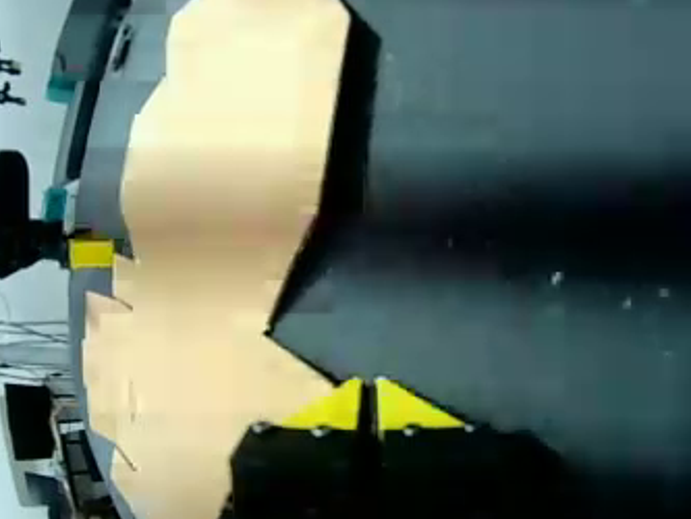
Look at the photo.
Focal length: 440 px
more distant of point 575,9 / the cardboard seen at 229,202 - the cardboard seen at 229,202
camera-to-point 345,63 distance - 13.3cm
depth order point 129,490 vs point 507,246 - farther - point 129,490
